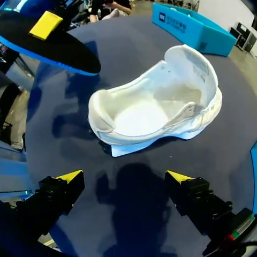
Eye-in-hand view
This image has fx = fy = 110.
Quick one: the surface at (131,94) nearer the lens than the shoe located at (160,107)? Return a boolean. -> True
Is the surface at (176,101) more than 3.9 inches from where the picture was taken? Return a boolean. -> True
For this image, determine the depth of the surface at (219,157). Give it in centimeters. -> Around 19.6 centimeters.
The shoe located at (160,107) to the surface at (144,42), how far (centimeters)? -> Around 31.7 centimeters.
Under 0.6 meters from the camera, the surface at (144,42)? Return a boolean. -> True
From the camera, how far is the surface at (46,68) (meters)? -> Around 0.325 meters.
